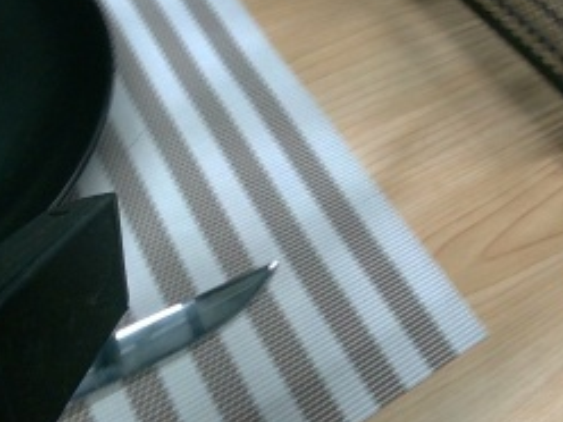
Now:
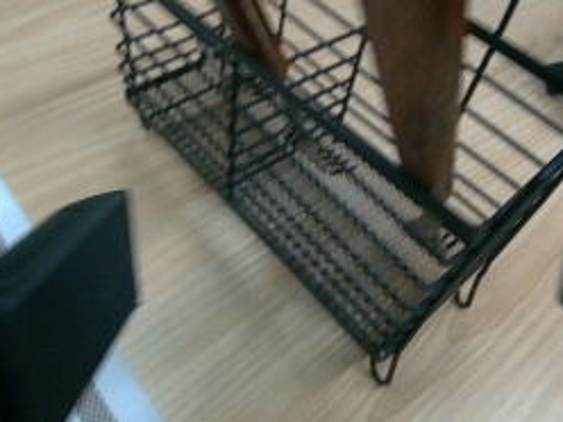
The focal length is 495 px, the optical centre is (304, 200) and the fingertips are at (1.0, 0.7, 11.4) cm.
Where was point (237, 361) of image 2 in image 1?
[434, 131]
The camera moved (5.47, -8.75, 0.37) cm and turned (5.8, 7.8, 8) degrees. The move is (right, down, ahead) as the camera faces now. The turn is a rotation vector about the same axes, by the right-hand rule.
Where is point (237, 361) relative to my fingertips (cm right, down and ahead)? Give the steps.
Same point in image 1: (434, 131)
Lens distortion: small
With the camera's turn undone = (434, 131) rotated by (-5.8, -7.8, -8) degrees = (356, 170)
Shift in y = 170 - 361 = -191 px
Pixels from centre = 170 - 200 = -30 px
Depth = (focal length * move down - pixels from centre * move ahead) / shift = (495 * (-8.75) - (-30) * 0.37) / (-191) = (-4331.25 - (-11.1)) / (-191) = -4320.15 / (-191) = 22.6 cm
Right of the camera = (x - centre x) * depth / focal length = (237 - 304) * 22.6 / 495 = -3.1 cm
Down from the camera = (y - centre y) * depth / focal length = (361 - 200) * 22.6 / 495 = 7.4 cm
Offset = (right, down, depth) - fingertips = (-3.1, 7.4, 22.6) - (1.0, 0.7, 11.4) = (-4.1, 6.7, 11.2) cm
Between the fingers? no
